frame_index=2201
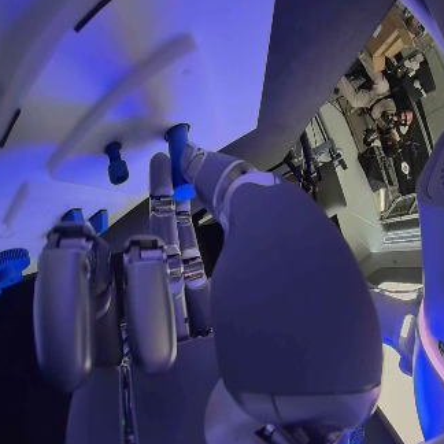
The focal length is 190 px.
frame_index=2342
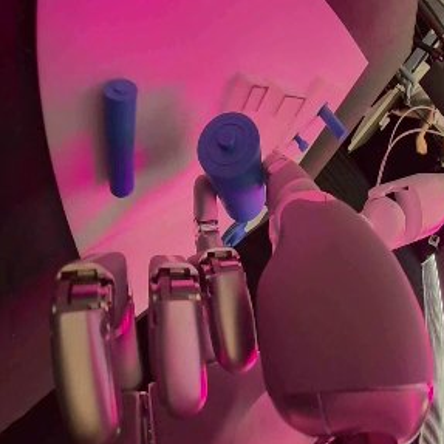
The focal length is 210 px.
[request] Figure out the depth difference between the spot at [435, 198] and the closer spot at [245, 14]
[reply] 176mm, approximately.
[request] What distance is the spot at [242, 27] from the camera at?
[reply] Maybe 96mm.
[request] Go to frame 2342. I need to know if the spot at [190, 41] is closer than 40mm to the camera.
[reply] No
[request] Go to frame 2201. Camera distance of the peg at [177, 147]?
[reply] Roughly 124mm from the viewpoint.
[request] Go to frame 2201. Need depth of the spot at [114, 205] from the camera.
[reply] Roughly 189mm from the viewpoint.
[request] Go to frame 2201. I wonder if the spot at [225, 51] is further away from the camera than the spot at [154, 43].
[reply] Yes
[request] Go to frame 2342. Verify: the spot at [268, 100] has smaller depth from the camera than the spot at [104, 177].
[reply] No
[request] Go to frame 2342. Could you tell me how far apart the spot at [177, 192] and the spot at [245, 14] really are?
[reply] roughly 117mm
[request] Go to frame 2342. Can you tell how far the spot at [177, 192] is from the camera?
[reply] Roughly 174mm.
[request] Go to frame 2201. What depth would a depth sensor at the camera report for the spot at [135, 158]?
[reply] Somewhere near 135mm.
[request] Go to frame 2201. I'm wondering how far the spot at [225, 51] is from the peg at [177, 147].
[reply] My estimate is 60mm.
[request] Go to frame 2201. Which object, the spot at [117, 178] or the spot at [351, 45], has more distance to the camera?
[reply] The spot at [351, 45] is the more distant one.
